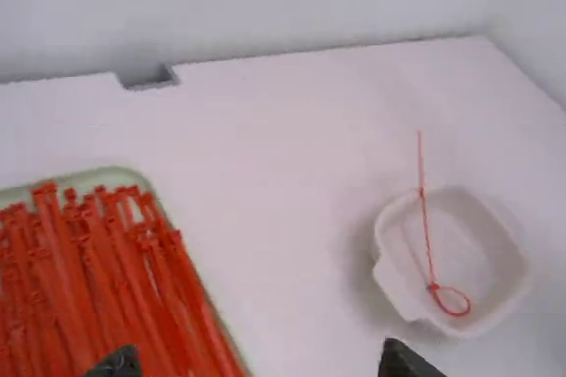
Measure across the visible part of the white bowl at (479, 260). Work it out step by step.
True size ≈ 15.0 cm
Edge pixels: (400, 197), (493, 326)
Size in the image = √((493 − 400)² + (326 − 197)²) = 159 px
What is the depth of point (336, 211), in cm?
41.5
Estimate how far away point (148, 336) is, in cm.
27.7
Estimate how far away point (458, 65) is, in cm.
71.7
